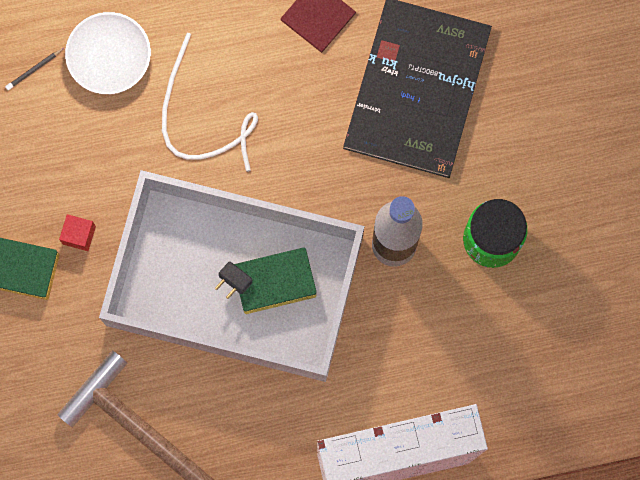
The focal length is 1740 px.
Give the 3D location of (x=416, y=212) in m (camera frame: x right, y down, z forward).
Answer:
(0.120, -0.034, 2.167)

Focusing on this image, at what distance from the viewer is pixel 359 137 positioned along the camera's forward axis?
7.639ft

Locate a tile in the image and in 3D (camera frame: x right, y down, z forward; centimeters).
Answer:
(318, 20), at (-0.2, -29.9, 236.6)

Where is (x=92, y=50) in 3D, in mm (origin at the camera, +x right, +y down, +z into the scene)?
(-310, -258, 2364)

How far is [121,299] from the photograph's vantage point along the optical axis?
230.0cm

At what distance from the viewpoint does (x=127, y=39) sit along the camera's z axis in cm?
236.3

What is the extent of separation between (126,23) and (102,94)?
0.333ft

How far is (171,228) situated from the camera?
7.604 ft

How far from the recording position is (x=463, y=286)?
2306 mm

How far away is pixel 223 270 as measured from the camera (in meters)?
2.260

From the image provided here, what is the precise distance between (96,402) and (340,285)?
1.163ft

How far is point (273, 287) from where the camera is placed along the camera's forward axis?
2270mm

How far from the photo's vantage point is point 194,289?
2302 mm

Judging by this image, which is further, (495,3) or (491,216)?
(495,3)

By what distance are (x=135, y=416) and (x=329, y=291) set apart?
303 mm

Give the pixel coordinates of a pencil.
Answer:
(32, 69)

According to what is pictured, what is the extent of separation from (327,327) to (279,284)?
8.8cm
